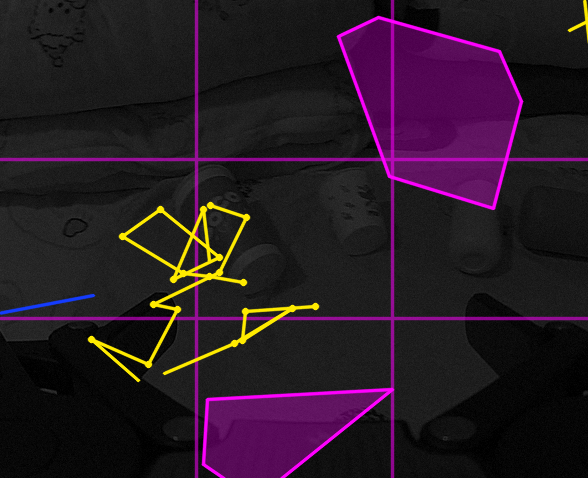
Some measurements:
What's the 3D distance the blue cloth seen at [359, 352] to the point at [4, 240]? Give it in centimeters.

49.9

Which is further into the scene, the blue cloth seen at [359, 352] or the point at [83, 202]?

point at [83, 202]

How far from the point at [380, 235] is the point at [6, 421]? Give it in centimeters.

45.2

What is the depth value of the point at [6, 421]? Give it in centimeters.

5.8

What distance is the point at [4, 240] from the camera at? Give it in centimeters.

54.9

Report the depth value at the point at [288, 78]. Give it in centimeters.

56.5

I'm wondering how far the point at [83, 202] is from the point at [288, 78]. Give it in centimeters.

34.4

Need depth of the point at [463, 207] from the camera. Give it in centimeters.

48.1

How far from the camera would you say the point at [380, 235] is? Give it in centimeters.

48.7

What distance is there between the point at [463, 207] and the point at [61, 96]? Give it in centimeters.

50.6

